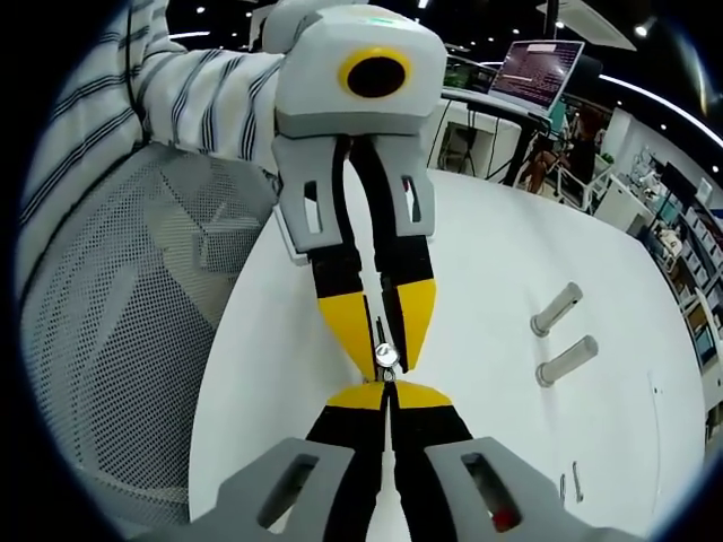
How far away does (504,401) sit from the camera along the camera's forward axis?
158 millimetres

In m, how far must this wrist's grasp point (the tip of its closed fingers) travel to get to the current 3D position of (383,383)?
0.021

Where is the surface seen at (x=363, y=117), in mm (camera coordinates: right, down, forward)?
(-6, -74, 94)

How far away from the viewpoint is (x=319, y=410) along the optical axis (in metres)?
0.147

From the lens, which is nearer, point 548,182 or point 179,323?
point 179,323

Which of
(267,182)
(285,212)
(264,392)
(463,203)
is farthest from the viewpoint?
(463,203)

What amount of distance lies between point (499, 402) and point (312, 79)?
238mm

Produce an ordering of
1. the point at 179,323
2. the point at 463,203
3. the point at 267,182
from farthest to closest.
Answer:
the point at 463,203 > the point at 267,182 > the point at 179,323

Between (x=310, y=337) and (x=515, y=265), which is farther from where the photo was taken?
(x=515, y=265)

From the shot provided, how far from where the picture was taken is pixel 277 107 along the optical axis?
0.079m

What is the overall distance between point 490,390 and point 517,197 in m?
0.401

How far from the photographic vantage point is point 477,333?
0.200 metres

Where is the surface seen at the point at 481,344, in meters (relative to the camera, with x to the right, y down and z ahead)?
(0.094, 0.061, 0.193)

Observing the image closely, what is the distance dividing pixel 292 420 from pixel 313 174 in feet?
0.513

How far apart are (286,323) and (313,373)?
0.050 meters

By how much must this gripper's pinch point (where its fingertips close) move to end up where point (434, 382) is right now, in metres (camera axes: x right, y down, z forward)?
(0.041, 0.020, 0.044)

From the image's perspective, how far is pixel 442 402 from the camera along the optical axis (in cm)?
8.5

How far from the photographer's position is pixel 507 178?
24.96 inches

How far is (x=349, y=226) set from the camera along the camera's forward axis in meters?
0.113

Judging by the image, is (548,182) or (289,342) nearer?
(289,342)

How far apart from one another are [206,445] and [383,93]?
0.241 m

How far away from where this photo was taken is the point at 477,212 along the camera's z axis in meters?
0.337

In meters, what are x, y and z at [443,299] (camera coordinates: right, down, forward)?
(0.064, 0.022, 0.223)

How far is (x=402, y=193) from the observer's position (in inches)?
4.55

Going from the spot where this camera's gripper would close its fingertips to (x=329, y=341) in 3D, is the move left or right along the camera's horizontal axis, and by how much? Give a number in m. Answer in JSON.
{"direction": "left", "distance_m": 0.042}

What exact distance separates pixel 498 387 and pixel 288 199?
20.3 centimetres

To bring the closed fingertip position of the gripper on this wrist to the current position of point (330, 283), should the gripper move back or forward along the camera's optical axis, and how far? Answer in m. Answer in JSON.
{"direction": "back", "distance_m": 0.022}
